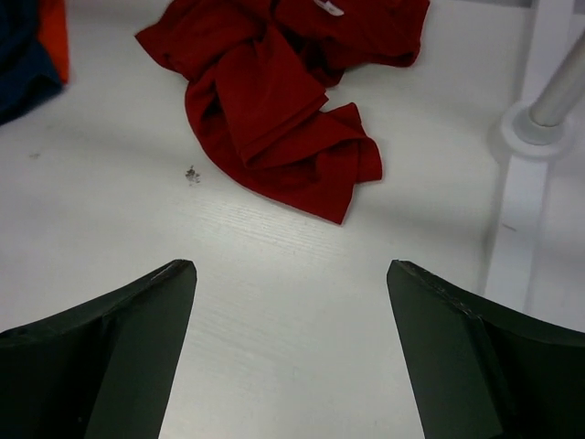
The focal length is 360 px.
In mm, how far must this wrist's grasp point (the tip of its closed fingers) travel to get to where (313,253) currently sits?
172

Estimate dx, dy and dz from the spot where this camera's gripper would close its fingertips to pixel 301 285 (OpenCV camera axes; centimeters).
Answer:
(1.0, 3.8, 16.5)

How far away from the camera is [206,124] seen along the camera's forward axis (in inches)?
13.68

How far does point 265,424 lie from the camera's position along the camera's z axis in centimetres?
28.7

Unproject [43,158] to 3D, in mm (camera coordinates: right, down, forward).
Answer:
(-278, -67, 402)

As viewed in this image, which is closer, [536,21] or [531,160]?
[531,160]

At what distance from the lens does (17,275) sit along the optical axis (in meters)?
0.36

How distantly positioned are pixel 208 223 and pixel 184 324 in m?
0.21

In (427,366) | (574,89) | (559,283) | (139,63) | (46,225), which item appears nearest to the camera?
(427,366)

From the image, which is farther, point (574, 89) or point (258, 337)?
point (258, 337)

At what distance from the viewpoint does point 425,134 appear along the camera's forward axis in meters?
0.33

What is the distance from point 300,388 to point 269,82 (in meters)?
0.26

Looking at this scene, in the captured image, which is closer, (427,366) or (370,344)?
(427,366)

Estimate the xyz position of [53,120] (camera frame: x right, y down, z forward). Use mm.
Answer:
(-275, -114, 416)

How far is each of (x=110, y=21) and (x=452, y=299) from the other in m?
0.52

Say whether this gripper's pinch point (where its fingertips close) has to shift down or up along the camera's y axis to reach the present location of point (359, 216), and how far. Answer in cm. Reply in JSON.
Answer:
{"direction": "up", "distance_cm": 2.2}

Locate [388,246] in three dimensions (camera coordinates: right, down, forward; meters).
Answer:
(0.085, 0.024, 0.311)

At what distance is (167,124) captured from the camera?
0.39 m

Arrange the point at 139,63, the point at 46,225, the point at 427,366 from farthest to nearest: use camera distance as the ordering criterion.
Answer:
the point at 139,63, the point at 46,225, the point at 427,366

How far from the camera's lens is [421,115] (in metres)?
0.34

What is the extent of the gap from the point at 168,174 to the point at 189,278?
249mm

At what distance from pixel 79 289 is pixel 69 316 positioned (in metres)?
0.31

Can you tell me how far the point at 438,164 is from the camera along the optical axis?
1.062 ft

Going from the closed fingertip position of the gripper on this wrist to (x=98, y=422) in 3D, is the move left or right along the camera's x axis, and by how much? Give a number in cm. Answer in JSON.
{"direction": "left", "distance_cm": 4.2}

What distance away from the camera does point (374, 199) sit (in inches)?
12.78

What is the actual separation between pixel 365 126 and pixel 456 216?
118 millimetres

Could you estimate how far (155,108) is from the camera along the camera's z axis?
39.5 cm
